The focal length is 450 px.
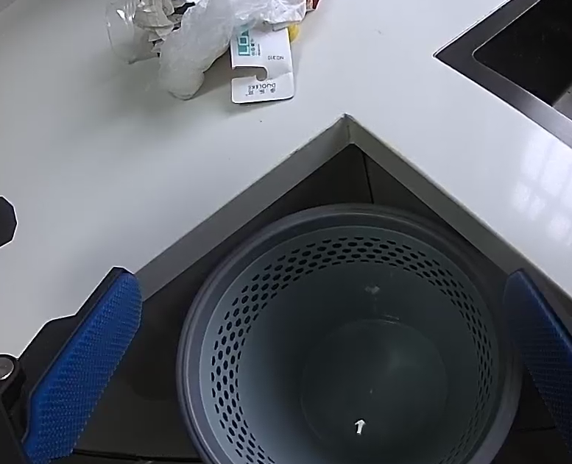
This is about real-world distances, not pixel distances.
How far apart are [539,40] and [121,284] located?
47.1cm

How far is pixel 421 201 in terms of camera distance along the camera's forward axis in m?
0.360

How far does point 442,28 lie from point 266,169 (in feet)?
0.681

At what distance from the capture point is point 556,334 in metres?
0.084

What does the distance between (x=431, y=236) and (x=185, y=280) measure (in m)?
0.204

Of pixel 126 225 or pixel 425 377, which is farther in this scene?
pixel 425 377

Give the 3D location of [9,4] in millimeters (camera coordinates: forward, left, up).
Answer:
(585, 479, 355)

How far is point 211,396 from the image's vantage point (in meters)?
0.371

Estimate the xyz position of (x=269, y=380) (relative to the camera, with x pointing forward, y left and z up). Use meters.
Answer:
(0.488, 0.020, -0.167)

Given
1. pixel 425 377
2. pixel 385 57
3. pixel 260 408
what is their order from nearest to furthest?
pixel 385 57
pixel 260 408
pixel 425 377

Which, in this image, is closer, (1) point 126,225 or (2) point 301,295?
(1) point 126,225

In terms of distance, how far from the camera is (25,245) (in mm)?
364

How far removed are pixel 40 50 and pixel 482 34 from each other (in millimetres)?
568

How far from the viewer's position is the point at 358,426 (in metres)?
0.509

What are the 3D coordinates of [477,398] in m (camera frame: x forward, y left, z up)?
(0.353, -0.161, -0.151)

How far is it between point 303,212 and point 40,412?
1.054 feet

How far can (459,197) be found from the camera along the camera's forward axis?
28.3cm

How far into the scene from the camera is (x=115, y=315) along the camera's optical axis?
107 mm

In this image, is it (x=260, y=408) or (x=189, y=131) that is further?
(x=260, y=408)

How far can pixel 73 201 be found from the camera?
0.373 meters

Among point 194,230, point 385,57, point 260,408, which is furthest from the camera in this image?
point 260,408

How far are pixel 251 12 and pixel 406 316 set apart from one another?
0.379m

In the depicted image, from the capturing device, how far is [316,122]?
345 mm
